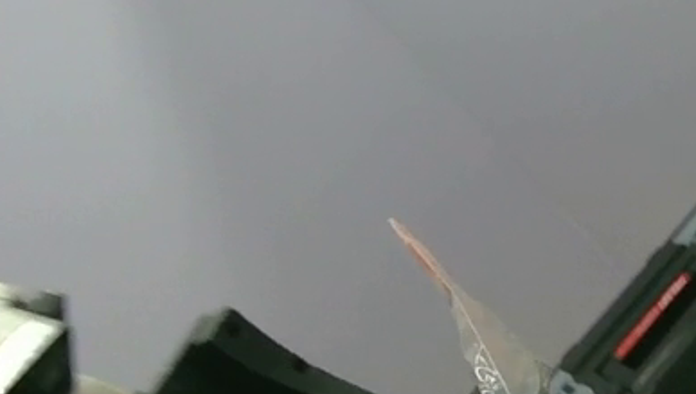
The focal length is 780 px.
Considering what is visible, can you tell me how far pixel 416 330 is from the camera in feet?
3.133

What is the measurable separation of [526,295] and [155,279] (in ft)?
1.494

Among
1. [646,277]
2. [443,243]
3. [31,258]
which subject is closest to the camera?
[646,277]

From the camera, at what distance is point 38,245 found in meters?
0.854

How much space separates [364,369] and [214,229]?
0.756ft

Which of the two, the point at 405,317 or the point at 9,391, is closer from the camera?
the point at 9,391

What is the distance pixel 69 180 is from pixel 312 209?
9.98 inches

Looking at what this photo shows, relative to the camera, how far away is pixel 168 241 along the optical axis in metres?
0.895

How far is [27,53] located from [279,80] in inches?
10.35

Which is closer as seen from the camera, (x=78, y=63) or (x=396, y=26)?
(x=78, y=63)

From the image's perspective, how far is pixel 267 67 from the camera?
3.255 ft

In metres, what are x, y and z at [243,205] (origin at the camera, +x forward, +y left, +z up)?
(0.933, 0.112, -0.011)

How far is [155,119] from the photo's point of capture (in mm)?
930

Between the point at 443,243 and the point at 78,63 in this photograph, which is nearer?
the point at 78,63

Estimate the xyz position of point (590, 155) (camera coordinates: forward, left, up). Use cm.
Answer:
(95.8, -30.8, 5.3)

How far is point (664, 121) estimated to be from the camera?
2.754ft

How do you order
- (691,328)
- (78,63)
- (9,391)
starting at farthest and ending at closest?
1. (78,63)
2. (691,328)
3. (9,391)

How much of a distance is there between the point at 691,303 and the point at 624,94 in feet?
1.219

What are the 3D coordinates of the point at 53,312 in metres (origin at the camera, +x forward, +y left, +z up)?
(0.290, 0.097, -0.039)

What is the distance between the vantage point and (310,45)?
1.022m

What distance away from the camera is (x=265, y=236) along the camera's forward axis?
930 millimetres

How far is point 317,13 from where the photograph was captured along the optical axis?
1039 mm

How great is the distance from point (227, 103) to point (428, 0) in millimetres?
272
